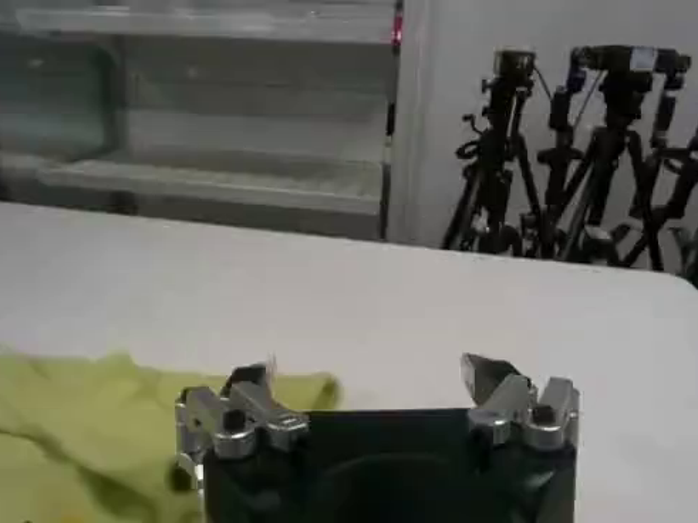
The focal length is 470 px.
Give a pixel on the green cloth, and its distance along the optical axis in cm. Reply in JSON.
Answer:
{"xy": [31, 418], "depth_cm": 30.6}

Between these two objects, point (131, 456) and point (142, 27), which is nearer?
point (131, 456)

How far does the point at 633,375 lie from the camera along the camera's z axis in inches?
14.79

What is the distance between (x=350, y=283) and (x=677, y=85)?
1.046m

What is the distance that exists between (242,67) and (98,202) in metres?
0.664

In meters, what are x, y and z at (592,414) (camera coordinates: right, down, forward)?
(0.175, 0.110, 0.330)

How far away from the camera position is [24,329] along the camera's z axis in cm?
41.0

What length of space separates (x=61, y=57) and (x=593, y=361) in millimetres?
1632

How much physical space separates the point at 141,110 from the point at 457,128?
991 mm

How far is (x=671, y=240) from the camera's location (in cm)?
141.3

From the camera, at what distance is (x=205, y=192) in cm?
113.9

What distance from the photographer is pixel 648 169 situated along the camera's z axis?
114.1 cm

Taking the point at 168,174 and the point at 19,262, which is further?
the point at 168,174

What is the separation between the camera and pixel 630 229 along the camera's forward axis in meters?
1.208

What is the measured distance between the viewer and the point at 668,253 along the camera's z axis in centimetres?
142.5

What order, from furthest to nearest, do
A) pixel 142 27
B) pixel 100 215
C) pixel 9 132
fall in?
pixel 9 132 > pixel 142 27 > pixel 100 215

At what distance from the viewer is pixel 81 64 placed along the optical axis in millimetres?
1429

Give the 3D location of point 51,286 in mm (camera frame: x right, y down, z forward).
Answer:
(-305, 26, 488)
